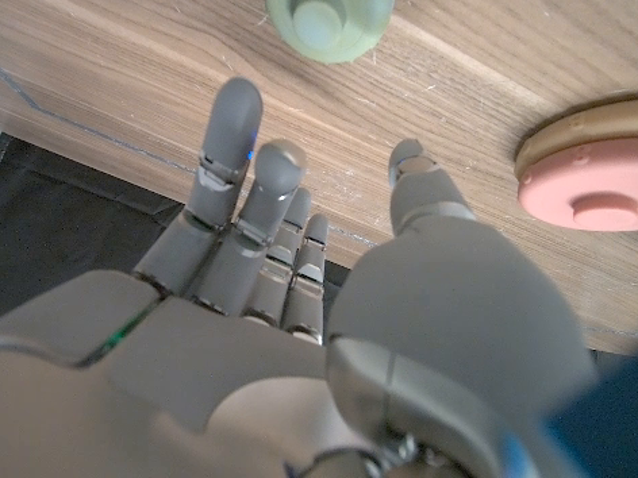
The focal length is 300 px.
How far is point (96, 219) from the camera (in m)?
0.68
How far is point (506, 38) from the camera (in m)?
0.15
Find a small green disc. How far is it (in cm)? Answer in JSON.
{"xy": [329, 20], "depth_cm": 14.1}
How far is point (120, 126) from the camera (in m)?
0.41
